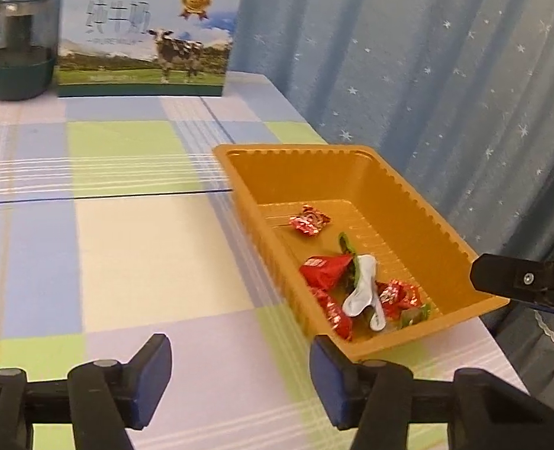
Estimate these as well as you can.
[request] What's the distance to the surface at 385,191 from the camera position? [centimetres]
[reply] 52.2
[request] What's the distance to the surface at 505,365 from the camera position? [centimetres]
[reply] 40.3
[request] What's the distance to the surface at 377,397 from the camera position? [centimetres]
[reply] 8.7
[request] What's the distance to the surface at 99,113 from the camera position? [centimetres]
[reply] 59.4
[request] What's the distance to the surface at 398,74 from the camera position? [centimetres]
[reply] 93.6
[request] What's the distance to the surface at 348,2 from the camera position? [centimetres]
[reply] 84.1
